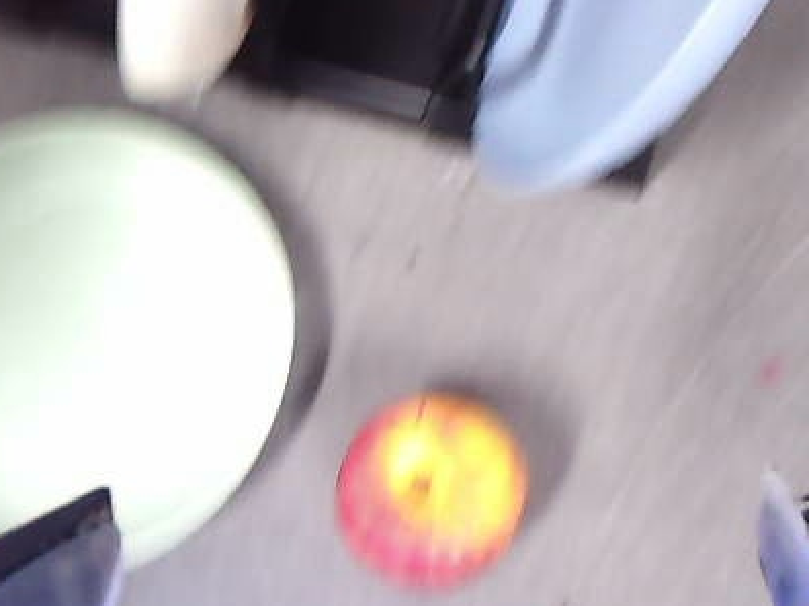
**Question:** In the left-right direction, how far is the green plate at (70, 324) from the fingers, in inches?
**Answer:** 6.7 in left.

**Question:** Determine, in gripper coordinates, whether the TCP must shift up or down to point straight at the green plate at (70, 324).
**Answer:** Down.

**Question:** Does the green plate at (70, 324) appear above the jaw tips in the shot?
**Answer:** Yes.

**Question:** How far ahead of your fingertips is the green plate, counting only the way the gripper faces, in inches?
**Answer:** About 10.9 in.

